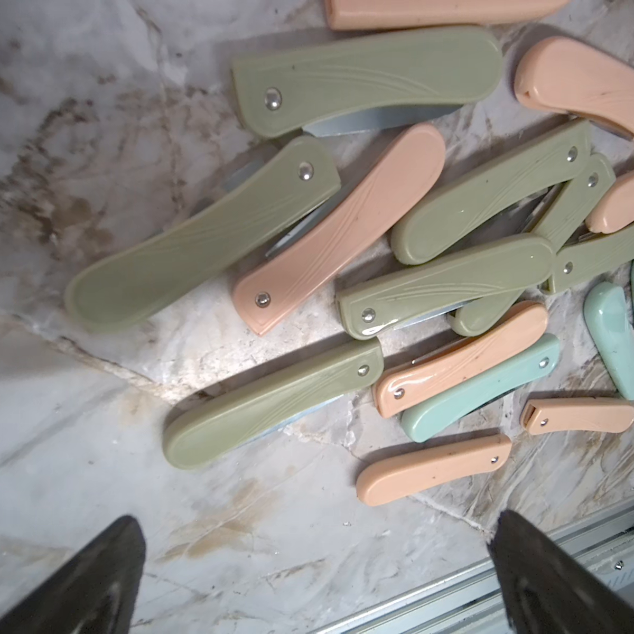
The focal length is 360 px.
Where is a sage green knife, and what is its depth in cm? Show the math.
Position in the image: (142, 278)
Endpoints: (74, 319), (331, 160)
Size in the image = sqrt((331 - 74)^2 + (319 - 160)^2) = 302 px
True size ≈ 9.7 cm
Depth = focal length * true size / size in the image = 360 * 9.7 / 302 = 11.6 cm
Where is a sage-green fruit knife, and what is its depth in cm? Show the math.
Position in the image: (252, 410)
Endpoints: (163, 452), (381, 350)
Size in the image = sqrt((381 - 163)^2 + (452 - 350)^2) = 241 px
True size ≈ 9.6 cm
Depth = focal length * true size / size in the image = 360 * 9.6 / 241 = 14.3 cm
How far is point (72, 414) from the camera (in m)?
0.13
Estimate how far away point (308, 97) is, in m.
0.11
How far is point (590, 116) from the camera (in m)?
0.15
